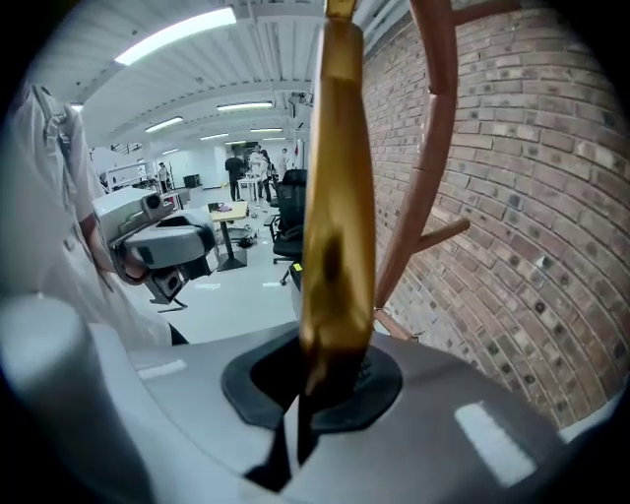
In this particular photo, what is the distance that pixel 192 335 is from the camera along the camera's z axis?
1135 mm

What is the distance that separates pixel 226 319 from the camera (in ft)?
4.384

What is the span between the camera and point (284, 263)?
1.966 meters

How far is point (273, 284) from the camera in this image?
1.686 meters

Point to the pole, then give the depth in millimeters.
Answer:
[422, 148], 107 millimeters

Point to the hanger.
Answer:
(335, 196)

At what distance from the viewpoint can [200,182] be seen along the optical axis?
413.6cm

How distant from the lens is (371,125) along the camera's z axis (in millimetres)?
1008

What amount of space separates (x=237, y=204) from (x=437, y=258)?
1983 mm

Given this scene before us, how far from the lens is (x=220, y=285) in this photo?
165.7cm

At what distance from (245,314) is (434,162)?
172.9cm

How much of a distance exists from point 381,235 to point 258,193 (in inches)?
150.89

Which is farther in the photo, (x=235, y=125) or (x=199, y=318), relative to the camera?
(x=235, y=125)

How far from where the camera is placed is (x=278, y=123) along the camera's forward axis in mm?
3827

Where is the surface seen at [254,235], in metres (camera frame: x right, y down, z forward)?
(-1.122, -0.268, 2.448)

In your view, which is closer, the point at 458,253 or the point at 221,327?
the point at 458,253

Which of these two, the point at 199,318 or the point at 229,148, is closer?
the point at 199,318

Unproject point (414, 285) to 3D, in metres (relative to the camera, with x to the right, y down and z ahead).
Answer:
(0.546, 0.199, 0.754)

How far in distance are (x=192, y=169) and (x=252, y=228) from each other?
4.065m
